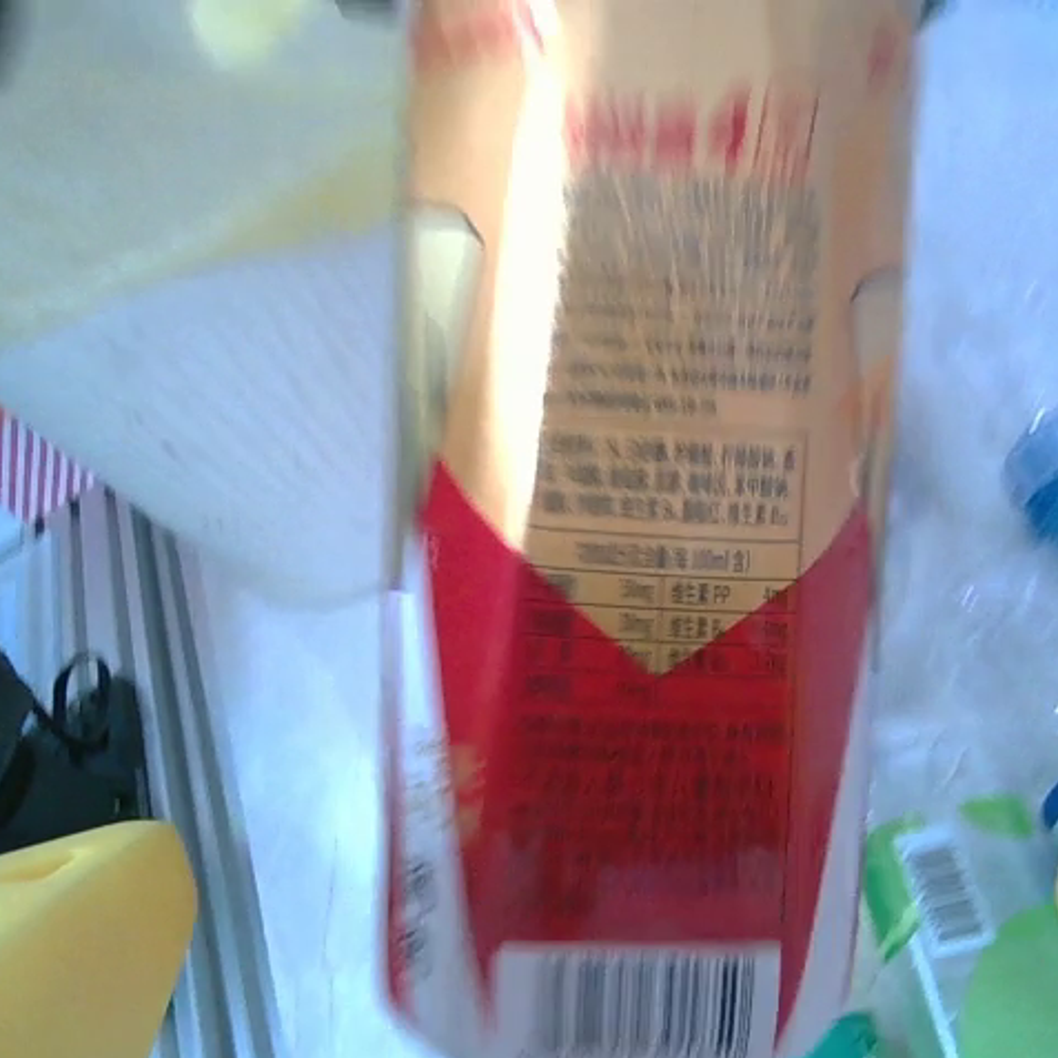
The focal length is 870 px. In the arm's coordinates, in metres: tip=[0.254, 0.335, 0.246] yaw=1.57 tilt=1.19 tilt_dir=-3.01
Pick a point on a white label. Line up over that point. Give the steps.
White label: pixel (571, 1003)
Going straight down, the gripper lands at: (622, 864)
Error right in the image ≈ -0.009 m
Error up in the image ≈ -0.011 m
Image right, in the arm's axes = (cos(yaw), sin(yaw)) = (cos(1.57), sin(1.57)) = (0.001, 1.000)
Image up, in the arm's axes = (-sin(yaw), cos(yaw)) = (-1.000, 0.001)
Move = error right × image right + error up × image up = -0.009 × (0.001, 1.000) + (-0.011) × (-1.000, 0.001) = (0.011, -0.009) m
Target = tip + move = (0.254, 0.335) + (0.011, -0.009) = (0.265, 0.326) m
Length of the move = √(0.011² + (-0.009)²) = 0.014 m
Lined up already (within 0.02 m)? 0.014 < 0.02, so yes
